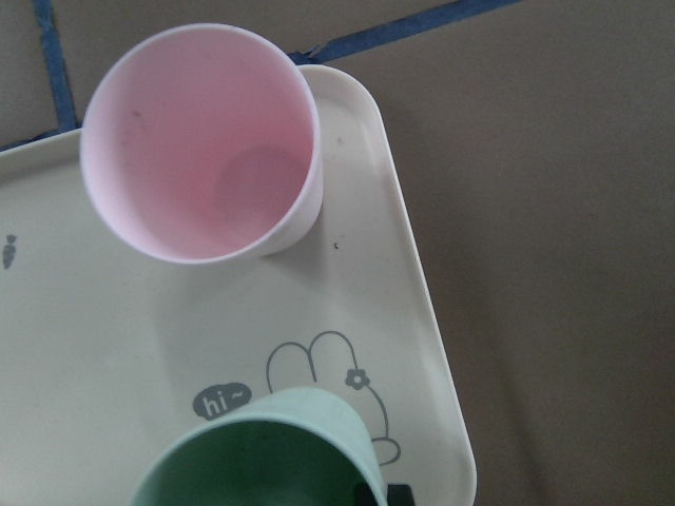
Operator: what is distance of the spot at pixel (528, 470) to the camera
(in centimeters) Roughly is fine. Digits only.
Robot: 21
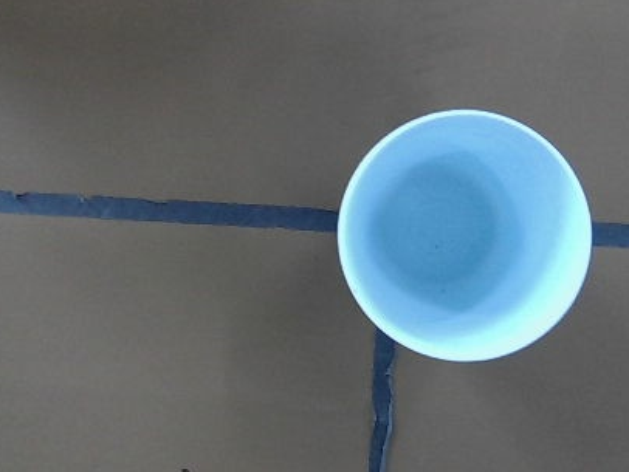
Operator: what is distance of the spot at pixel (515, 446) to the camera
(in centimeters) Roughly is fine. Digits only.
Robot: 30
